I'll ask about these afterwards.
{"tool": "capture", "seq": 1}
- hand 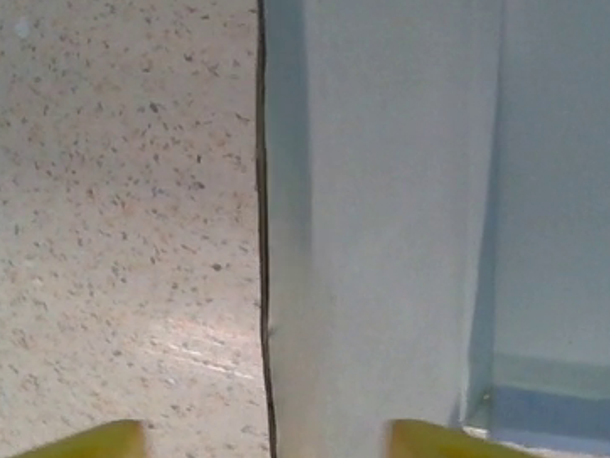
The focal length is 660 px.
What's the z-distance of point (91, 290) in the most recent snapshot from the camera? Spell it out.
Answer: twelve inches
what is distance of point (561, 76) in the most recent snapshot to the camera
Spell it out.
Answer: nine inches
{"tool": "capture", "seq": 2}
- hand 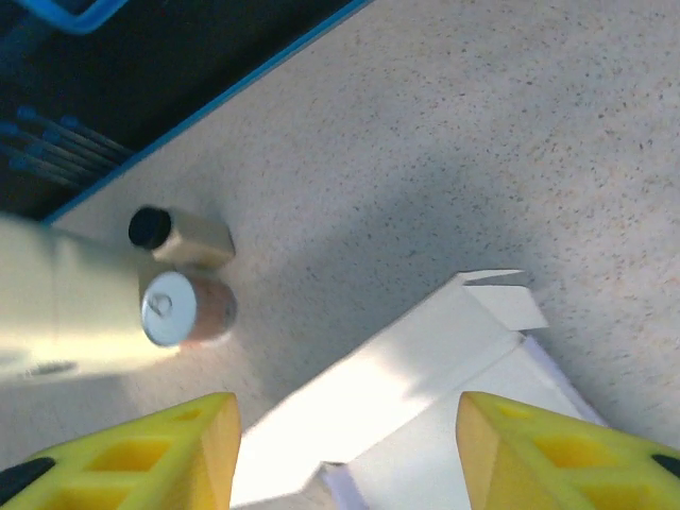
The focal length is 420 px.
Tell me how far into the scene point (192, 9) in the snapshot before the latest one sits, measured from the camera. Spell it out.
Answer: ten inches
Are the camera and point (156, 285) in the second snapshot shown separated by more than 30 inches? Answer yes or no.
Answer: no
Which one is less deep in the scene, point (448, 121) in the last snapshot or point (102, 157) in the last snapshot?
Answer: point (448, 121) in the last snapshot
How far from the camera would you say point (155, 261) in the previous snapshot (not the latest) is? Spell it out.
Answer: twelve inches
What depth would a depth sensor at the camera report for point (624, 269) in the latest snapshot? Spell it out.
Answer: twelve inches
